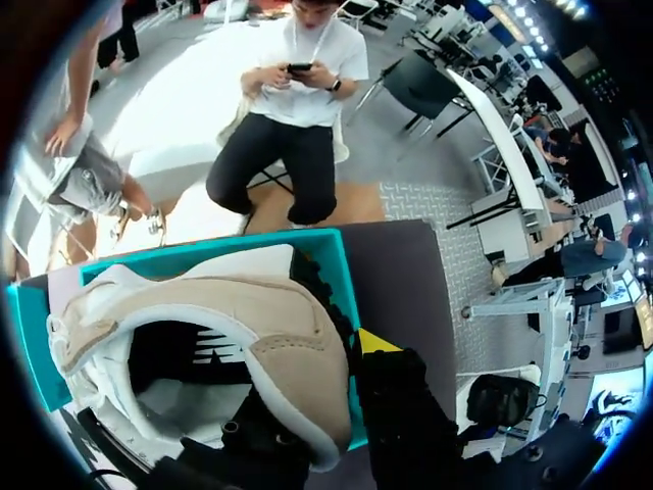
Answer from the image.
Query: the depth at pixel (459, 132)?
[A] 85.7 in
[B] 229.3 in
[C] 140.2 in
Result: A
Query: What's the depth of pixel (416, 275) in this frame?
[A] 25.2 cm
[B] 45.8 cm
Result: B
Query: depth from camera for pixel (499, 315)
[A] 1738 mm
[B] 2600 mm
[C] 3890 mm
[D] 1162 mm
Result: A
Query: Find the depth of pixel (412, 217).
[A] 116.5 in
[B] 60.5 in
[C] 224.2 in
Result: B
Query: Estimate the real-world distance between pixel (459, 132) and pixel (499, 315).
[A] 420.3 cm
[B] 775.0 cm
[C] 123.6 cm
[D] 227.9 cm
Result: D
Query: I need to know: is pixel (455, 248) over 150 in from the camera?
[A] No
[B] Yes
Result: A
